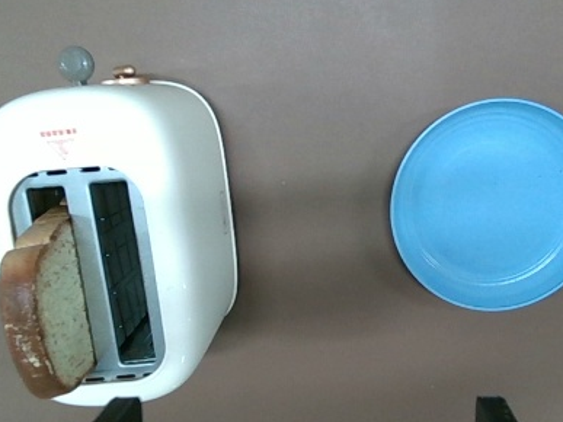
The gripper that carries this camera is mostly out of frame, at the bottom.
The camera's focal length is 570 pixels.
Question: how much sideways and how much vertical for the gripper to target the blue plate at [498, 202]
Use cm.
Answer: right: 15.3 cm; up: 2.2 cm

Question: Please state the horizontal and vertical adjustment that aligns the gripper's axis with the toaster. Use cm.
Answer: left: 13.1 cm; up: 7.2 cm

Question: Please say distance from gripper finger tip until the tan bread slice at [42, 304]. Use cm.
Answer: 22.9 cm

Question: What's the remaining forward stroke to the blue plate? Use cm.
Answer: 37.2 cm

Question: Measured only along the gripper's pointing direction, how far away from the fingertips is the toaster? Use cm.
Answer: 20.3 cm

